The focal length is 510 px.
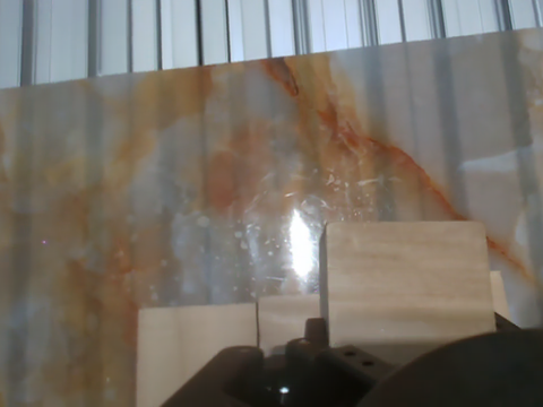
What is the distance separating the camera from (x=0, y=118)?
348 mm

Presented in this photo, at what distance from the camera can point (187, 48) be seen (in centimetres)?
34.8

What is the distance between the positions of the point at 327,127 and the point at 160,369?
0.174 m

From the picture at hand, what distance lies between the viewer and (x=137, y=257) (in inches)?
12.71

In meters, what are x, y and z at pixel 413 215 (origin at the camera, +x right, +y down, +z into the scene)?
(0.089, 0.007, 0.313)

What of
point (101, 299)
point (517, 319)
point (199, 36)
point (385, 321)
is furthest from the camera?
point (199, 36)

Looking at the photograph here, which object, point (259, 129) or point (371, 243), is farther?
point (259, 129)

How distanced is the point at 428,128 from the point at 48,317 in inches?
10.30

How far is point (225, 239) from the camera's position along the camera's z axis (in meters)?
0.320

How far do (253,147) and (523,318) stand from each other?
196mm

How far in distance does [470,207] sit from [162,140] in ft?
0.655

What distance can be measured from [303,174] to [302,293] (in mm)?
74

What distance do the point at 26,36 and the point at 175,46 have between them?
0.101m

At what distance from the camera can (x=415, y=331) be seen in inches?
5.77

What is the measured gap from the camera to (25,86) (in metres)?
0.351

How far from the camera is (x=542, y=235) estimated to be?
304 millimetres

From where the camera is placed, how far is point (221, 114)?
336 millimetres

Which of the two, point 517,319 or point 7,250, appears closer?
point 517,319

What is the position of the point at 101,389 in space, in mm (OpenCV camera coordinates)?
(-99, 109, 310)

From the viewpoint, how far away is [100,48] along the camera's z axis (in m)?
0.353

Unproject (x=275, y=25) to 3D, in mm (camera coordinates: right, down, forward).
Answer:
(3, -120, 346)

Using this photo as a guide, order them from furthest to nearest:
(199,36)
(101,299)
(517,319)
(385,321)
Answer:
(199,36) → (101,299) → (517,319) → (385,321)
